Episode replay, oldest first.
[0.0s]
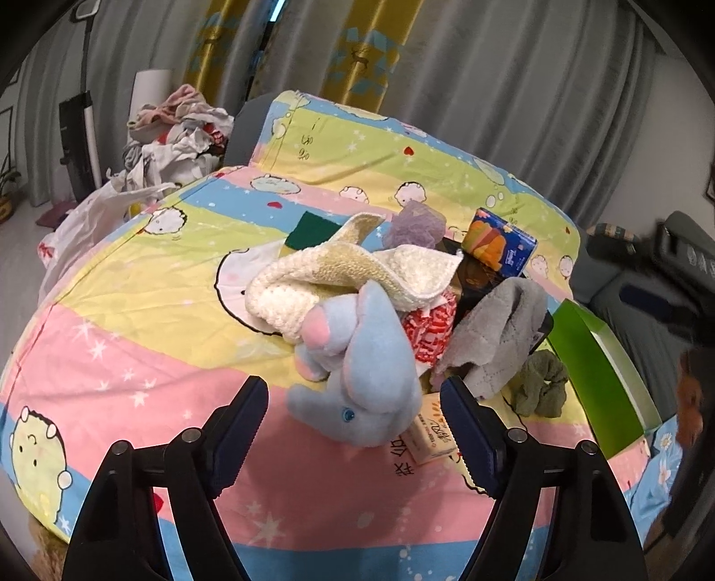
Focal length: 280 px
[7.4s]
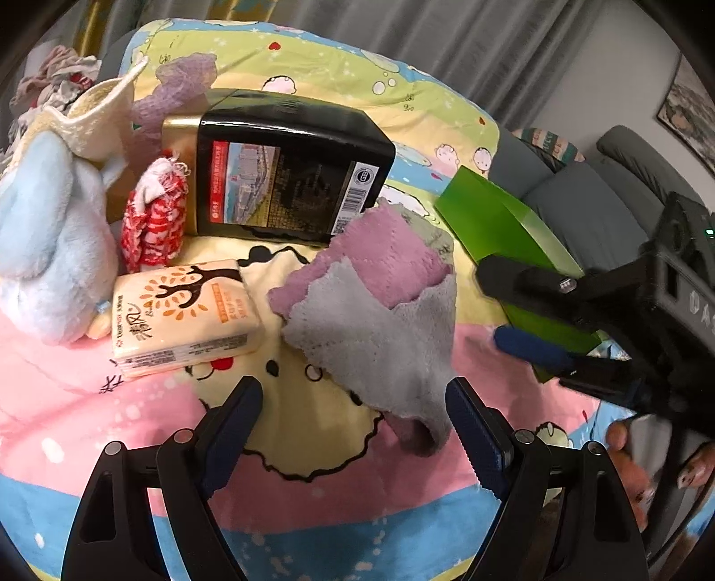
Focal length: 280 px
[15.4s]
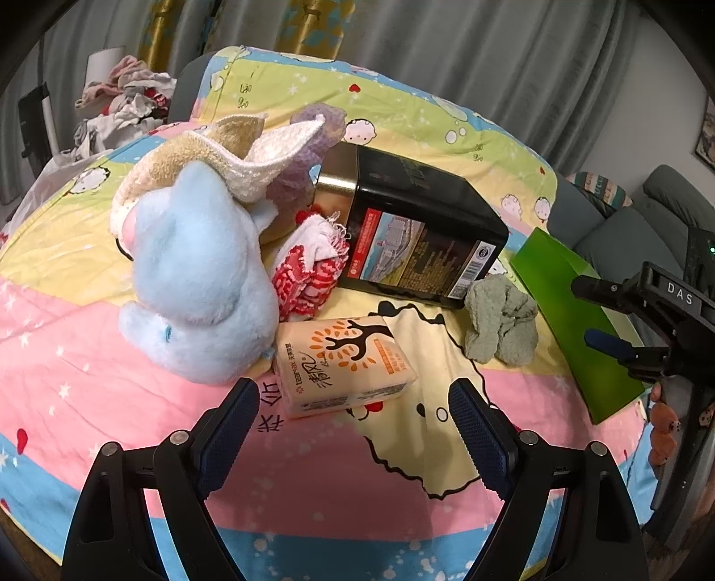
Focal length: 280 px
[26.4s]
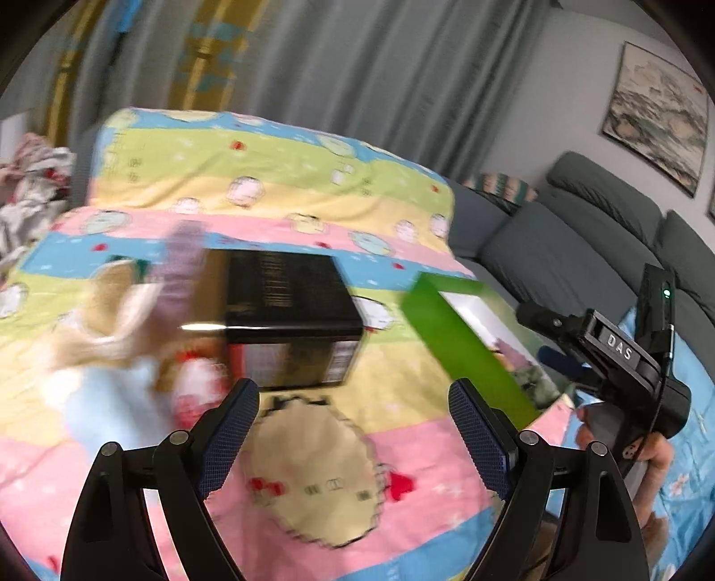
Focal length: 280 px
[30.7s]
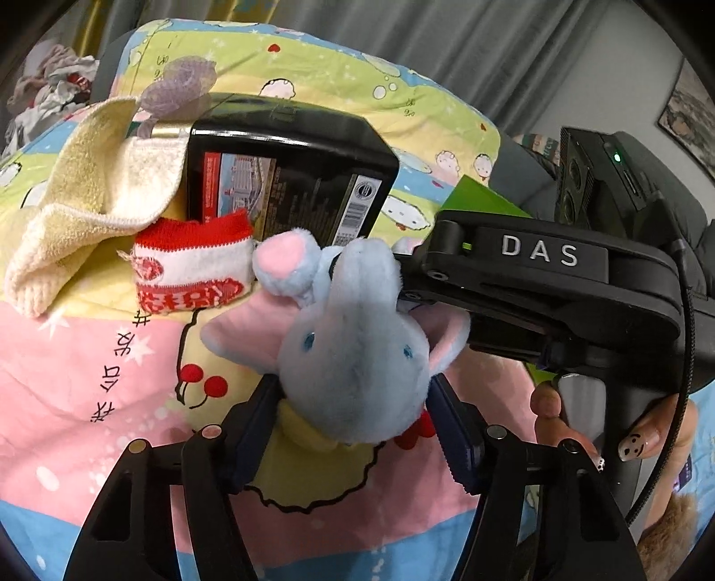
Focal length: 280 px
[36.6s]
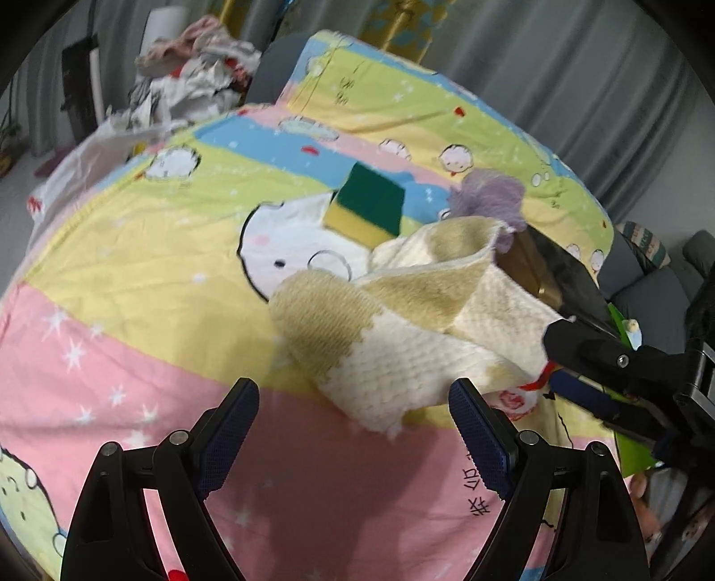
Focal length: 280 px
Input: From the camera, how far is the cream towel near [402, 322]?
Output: Approx. 14.6cm.
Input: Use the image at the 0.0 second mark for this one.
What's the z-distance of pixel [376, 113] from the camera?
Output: Approx. 86.6cm.
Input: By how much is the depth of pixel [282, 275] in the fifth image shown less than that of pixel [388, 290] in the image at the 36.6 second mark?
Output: 4.0cm.
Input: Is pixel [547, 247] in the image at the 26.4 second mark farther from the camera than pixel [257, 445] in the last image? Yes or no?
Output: Yes.
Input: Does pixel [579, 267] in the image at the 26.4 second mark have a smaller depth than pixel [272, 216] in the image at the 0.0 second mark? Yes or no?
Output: No.
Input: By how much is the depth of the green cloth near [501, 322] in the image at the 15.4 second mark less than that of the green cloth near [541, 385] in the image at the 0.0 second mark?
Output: 3.3cm.
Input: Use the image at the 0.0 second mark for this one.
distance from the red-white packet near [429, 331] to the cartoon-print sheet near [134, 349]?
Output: Approx. 23.0cm.
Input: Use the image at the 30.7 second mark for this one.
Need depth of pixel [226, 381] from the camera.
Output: Approx. 12.2cm.
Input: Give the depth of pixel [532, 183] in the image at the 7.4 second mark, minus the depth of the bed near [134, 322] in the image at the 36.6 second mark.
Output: 63.5cm.
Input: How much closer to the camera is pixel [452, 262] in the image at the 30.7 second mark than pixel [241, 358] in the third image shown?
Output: 4.6cm.
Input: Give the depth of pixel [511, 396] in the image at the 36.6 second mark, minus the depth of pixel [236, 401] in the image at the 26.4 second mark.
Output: 6.5cm.
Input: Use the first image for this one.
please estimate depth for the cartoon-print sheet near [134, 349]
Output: Approx. 16.7cm.
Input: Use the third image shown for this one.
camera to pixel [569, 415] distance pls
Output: Approx. 19.5cm.
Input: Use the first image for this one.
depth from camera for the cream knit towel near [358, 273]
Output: Approx. 16.2cm.
